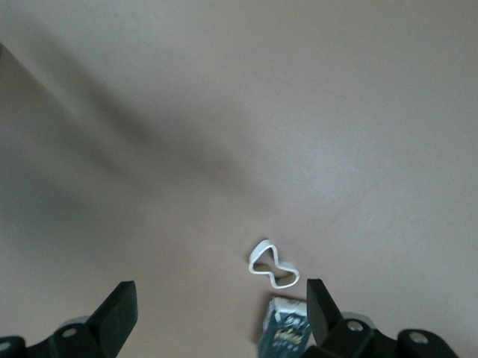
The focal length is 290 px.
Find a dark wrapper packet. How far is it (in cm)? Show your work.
Location: (287, 331)
Edges: (263, 325), (309, 337)
Apparent size = sqrt((309 - 263)^2 + (337 - 325)^2) = 48 px
Physical size ≈ 5.3 cm
Distance from the camera = focal length * physical size / apparent size = 290 * 5.3 / 48 = 32.0 cm
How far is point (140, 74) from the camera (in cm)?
30.9
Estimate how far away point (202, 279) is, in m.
0.344
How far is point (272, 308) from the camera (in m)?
0.322
